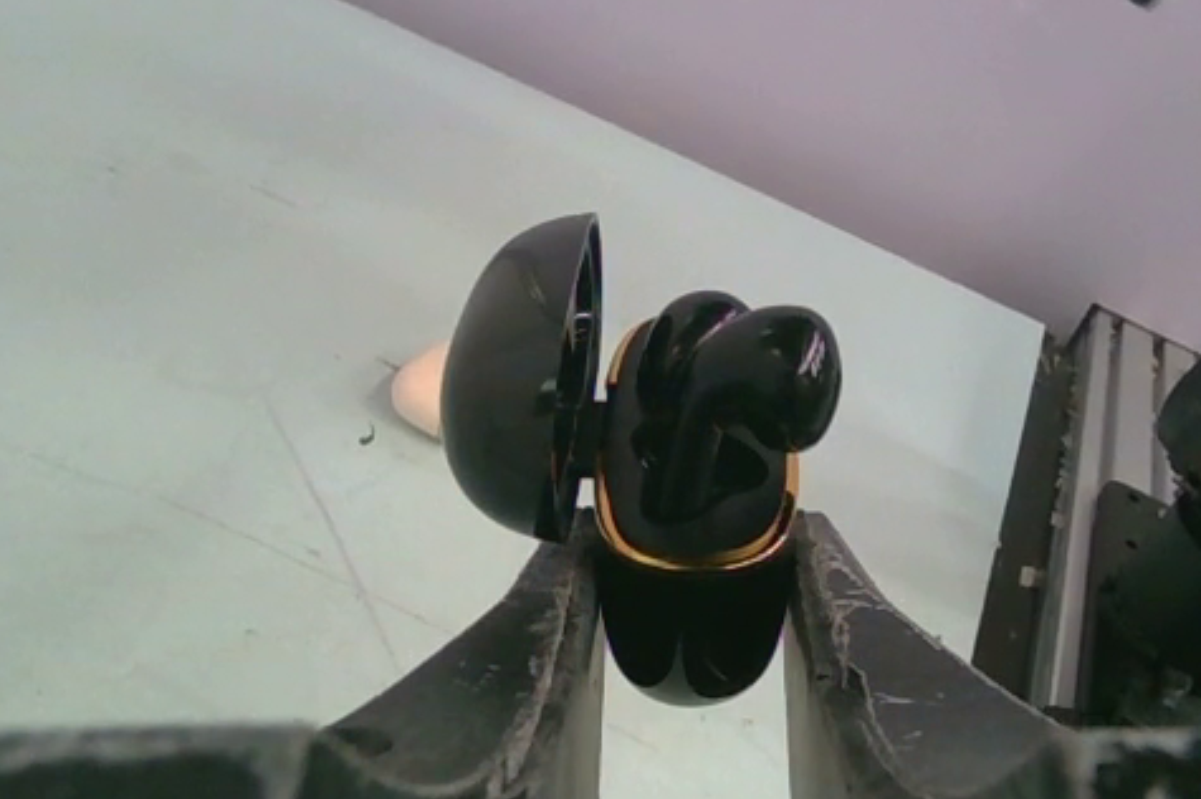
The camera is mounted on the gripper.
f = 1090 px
In this image, the depth of the domed lid at (x=519, y=362) is roughly 11cm.
